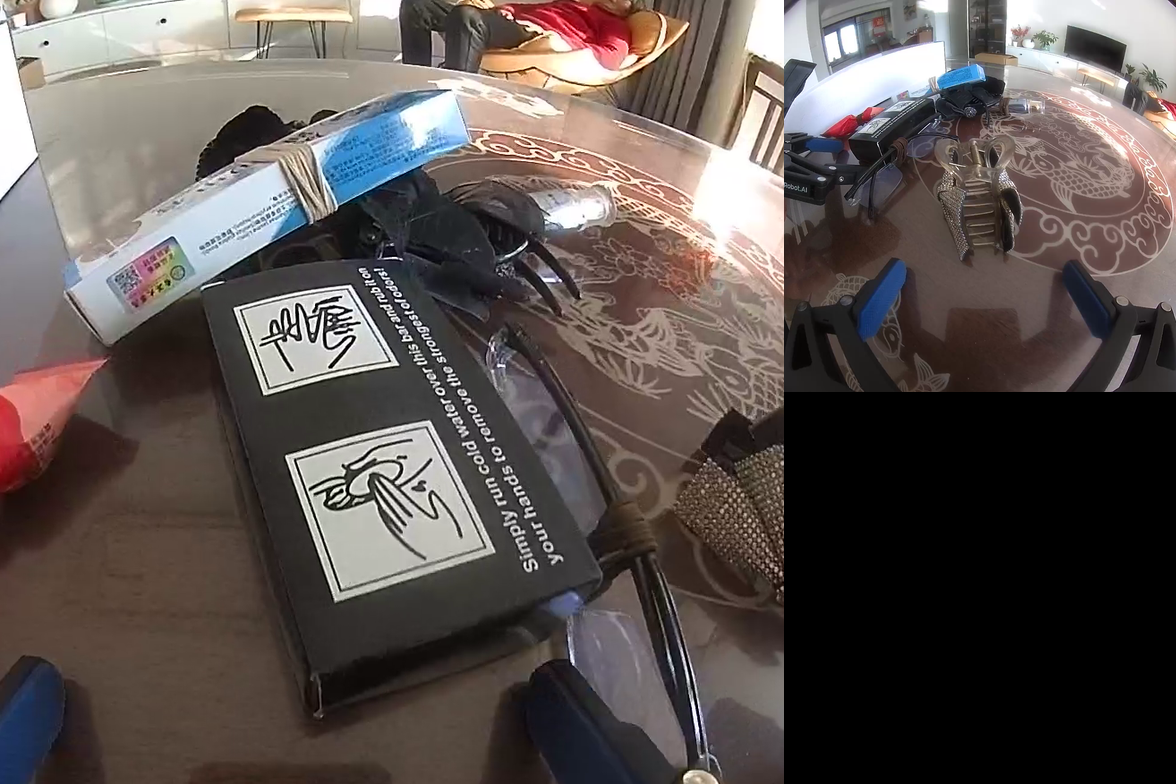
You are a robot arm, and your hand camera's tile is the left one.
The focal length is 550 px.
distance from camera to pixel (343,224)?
~0.191 m
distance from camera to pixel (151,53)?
~2.200 m
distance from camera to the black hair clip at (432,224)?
~0.189 m
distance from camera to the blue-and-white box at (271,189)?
~0.166 m
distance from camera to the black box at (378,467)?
~0.111 m
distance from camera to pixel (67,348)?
~0.171 m
